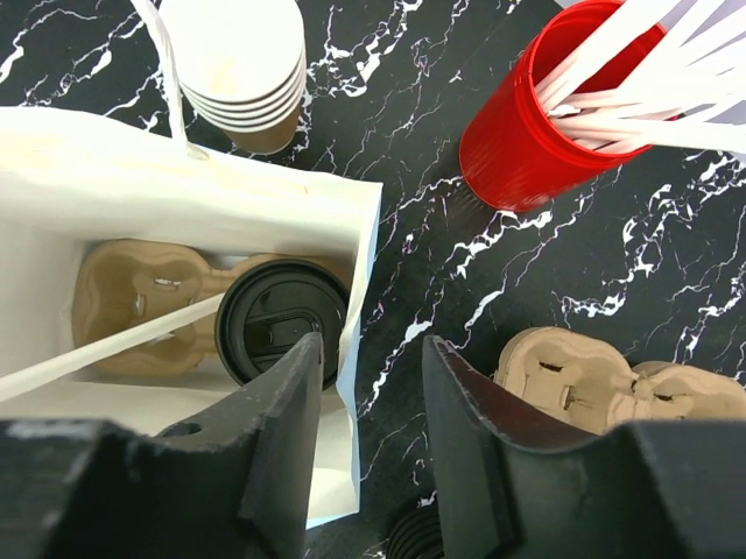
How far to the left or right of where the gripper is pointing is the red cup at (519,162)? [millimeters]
right by 108
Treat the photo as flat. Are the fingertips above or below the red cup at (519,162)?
below
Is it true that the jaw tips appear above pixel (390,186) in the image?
no
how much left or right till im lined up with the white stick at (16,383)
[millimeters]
left by 190
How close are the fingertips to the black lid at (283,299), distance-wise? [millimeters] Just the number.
135
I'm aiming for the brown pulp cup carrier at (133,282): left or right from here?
left
